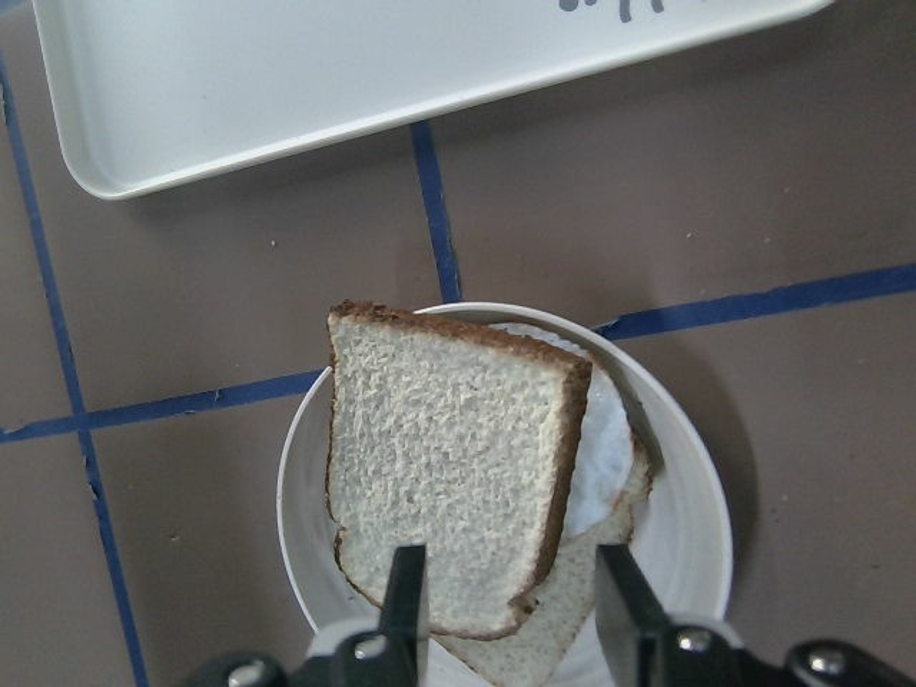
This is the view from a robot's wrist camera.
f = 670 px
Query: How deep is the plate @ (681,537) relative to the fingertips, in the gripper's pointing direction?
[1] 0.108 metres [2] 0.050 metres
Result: 1
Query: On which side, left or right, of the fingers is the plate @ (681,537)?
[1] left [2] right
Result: 2
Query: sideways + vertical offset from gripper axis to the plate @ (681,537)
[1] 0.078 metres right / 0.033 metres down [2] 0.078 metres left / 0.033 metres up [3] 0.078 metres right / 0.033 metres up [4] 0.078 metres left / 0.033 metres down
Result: 1
